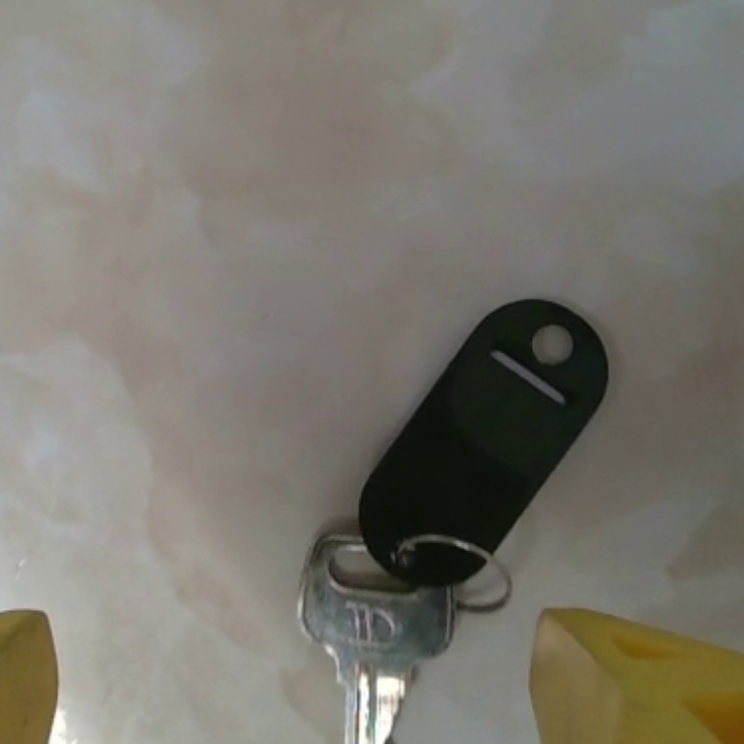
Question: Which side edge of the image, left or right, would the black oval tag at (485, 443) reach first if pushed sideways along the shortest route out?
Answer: right

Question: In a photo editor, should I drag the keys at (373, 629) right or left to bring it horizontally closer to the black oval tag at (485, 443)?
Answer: right

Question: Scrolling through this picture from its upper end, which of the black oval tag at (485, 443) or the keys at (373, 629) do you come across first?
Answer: the black oval tag

